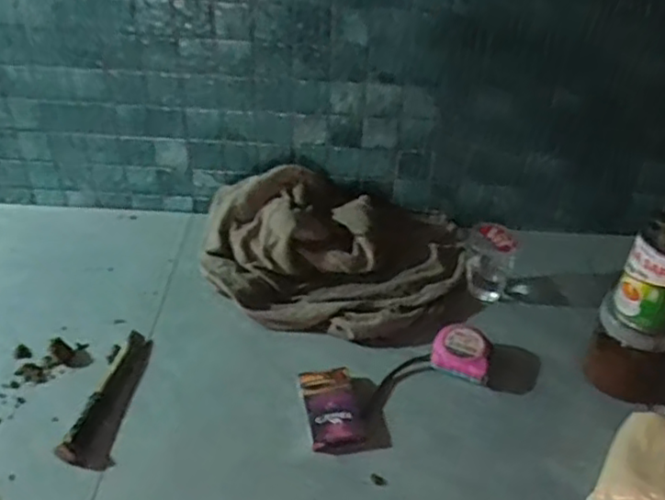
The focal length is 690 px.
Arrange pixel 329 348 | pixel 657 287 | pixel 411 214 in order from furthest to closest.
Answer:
pixel 411 214 → pixel 329 348 → pixel 657 287

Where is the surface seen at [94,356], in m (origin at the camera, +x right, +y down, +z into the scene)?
(-0.289, 0.129, 0.832)

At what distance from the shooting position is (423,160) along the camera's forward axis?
99.2 centimetres

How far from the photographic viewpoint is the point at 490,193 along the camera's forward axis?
1.05 meters

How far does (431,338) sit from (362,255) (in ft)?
0.50

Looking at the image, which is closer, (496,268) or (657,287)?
(657,287)

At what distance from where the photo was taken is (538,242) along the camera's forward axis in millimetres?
1061

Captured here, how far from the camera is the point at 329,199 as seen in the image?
983mm

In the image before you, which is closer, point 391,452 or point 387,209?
point 391,452

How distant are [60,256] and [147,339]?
0.22 metres

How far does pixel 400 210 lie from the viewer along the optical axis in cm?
101.1

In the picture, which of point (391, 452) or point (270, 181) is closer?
point (391, 452)

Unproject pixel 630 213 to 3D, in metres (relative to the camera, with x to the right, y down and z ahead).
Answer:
(0.484, -0.059, 1.114)

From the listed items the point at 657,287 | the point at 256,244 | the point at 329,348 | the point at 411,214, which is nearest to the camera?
the point at 657,287

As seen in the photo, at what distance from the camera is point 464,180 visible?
102.4 cm

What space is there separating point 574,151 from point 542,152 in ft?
0.26

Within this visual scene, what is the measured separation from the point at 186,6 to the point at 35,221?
0.41m

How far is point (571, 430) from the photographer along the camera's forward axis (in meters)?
0.78

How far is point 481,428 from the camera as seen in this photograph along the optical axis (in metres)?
0.77

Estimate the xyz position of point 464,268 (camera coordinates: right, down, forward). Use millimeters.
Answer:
(181, 26, 941)

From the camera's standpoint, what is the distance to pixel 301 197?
954mm

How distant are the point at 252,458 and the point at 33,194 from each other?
1.970 ft

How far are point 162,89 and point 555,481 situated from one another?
698 millimetres
